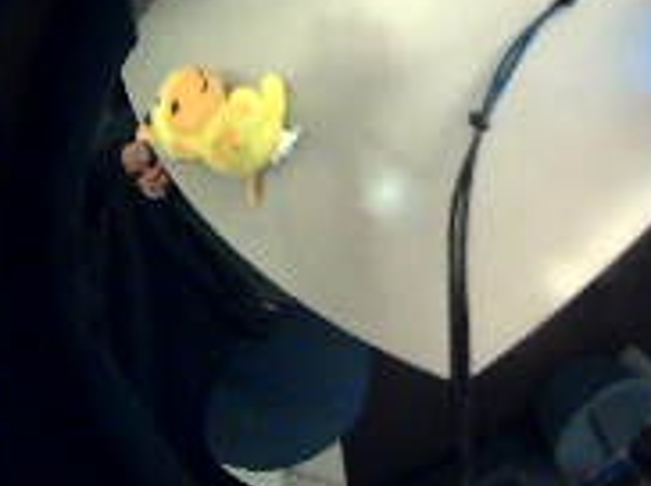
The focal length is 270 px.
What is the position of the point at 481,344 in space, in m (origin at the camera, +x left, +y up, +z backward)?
(-0.165, -0.128, -0.278)

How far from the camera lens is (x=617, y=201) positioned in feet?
0.48

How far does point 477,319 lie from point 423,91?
234mm

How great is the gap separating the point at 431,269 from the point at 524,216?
0.310 ft

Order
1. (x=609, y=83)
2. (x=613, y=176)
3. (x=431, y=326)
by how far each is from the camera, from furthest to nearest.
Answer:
1. (x=431, y=326)
2. (x=613, y=176)
3. (x=609, y=83)

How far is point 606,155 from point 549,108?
76mm

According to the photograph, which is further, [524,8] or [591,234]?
[591,234]

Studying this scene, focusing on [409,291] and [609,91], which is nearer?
[609,91]

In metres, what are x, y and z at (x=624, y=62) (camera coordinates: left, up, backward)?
(-0.206, 0.137, -0.083)

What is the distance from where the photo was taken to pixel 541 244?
194 millimetres

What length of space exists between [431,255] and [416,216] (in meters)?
0.04

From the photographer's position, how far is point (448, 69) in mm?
140

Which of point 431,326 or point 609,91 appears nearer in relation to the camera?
point 609,91

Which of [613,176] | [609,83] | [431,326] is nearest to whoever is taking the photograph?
[609,83]

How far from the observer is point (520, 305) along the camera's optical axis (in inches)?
9.32

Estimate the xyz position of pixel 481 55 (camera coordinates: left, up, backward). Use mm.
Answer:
(-87, 122, -128)

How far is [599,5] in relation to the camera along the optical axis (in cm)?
7.1

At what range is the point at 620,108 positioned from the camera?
10.3cm

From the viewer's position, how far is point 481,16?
114 mm

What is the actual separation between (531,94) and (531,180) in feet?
0.23

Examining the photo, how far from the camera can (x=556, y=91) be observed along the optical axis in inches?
4.80

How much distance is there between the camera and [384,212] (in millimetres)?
205

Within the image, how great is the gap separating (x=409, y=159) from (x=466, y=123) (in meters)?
0.05
